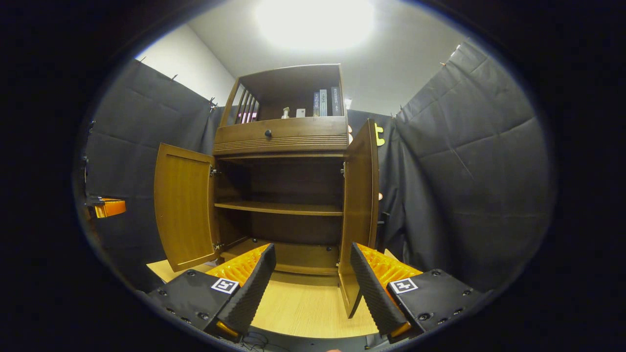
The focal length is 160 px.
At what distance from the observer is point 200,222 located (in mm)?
472

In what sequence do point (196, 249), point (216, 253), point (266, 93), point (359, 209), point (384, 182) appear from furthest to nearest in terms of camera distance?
point (384, 182) > point (266, 93) > point (216, 253) > point (196, 249) > point (359, 209)

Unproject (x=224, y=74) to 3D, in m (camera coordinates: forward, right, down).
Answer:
(1.404, -1.219, -1.635)

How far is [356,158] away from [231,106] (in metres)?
0.683

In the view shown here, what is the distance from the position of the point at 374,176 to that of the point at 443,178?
77.0cm

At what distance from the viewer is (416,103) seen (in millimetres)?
885

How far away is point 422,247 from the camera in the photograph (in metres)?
0.787

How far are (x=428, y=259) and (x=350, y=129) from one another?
138.2 centimetres

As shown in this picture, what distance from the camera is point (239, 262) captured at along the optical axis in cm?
9.7

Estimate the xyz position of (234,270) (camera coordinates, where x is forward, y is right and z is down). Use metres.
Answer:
(0.084, -0.057, 0.074)

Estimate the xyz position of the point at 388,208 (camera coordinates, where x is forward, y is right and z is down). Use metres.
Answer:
(1.218, 0.637, 0.280)

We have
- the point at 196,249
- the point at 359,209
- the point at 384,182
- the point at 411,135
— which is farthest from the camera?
the point at 384,182

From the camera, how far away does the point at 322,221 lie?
33.12 inches

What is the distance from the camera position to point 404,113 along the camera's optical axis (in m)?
1.130

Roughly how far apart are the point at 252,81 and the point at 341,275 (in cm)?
114.6

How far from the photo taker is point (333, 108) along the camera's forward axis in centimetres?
66.2

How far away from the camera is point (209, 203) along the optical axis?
20.77 inches

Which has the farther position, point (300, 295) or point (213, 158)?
point (213, 158)

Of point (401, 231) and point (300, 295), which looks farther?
point (401, 231)

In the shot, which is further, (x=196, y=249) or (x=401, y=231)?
(x=401, y=231)

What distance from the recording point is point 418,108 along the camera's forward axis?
86.7cm

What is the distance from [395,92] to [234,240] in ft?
7.587

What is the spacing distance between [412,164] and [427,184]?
0.277 metres
